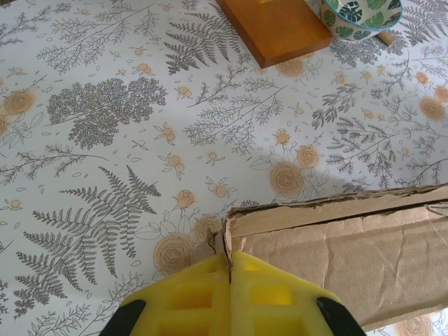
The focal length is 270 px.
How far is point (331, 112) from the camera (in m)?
0.36
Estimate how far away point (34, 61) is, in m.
0.32
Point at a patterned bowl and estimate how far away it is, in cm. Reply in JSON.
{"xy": [372, 12], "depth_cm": 41.1}
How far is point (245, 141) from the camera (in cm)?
32.3
